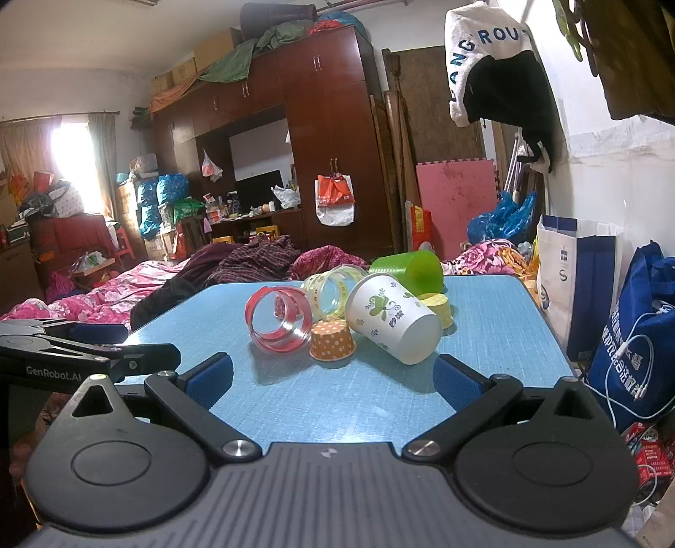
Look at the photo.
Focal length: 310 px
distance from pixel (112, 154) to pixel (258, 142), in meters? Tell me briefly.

Taking depth into account, pixel (112, 154) and pixel (258, 142) are 2.06 m apart.

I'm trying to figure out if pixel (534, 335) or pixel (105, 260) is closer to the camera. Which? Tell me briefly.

Of pixel (534, 335) and pixel (105, 260), the camera is closer to pixel (534, 335).

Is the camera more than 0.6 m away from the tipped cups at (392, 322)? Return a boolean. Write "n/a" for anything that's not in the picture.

false

